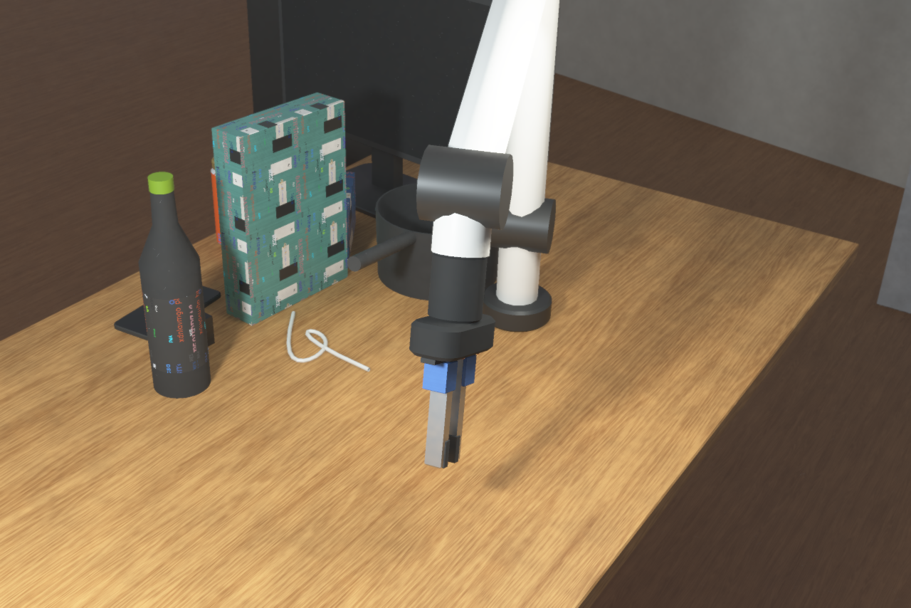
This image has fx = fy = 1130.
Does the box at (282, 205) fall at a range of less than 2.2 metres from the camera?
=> yes
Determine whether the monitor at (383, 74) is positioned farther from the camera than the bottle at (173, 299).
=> yes
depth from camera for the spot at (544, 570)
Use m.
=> 1.23 metres
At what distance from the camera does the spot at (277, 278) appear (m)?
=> 1.67 metres
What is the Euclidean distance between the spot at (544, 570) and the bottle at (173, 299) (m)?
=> 0.57 metres
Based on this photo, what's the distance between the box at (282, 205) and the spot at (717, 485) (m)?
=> 1.47 metres
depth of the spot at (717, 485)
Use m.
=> 2.66 metres
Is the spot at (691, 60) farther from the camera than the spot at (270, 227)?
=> yes
